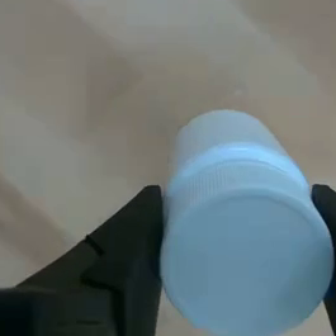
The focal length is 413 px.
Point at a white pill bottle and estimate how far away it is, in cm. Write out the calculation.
Position in the image: (245, 249)
Endpoints: (167, 220), (329, 232)
Apparent size = √((329 − 167)² + (232 − 220)²) = 162 px
Real size ≈ 3.3 cm
Depth = focal length × real size ÷ apparent size = 413 × 3.3 ÷ 162 = 8.4 cm
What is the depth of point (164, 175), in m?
0.175
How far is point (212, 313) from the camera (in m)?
0.086
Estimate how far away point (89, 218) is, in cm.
17.9
